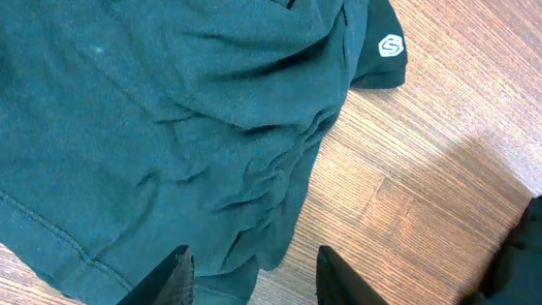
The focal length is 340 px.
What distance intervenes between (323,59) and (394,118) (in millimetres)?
111

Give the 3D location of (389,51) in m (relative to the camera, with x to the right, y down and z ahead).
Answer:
(0.090, -0.077, 0.257)

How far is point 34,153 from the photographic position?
17.7 centimetres

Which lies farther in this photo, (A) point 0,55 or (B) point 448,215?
(B) point 448,215

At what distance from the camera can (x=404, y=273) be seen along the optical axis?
0.983 ft

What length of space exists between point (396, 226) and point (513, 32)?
8.58 inches

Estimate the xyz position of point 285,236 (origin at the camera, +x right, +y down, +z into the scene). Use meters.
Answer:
(0.010, 0.060, 0.244)

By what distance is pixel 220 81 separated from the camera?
0.554 feet

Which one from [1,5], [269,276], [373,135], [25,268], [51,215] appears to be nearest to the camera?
[1,5]

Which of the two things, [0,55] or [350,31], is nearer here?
[0,55]

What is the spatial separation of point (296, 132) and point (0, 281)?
0.680 ft

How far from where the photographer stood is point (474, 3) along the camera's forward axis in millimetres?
306

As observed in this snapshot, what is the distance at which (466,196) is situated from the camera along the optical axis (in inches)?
12.44

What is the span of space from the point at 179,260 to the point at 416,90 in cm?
26.9

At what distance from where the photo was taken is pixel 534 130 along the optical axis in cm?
33.8

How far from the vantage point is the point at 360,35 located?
23.7 cm

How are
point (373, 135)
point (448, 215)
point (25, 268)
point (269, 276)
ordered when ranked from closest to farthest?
point (25, 268) → point (269, 276) → point (373, 135) → point (448, 215)

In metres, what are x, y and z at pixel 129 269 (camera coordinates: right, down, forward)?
(-0.086, 0.071, 0.202)

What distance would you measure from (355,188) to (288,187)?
68mm

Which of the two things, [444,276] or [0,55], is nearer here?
[0,55]

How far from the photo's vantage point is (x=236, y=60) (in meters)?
0.168

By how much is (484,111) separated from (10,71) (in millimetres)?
367

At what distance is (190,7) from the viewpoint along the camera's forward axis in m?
0.157
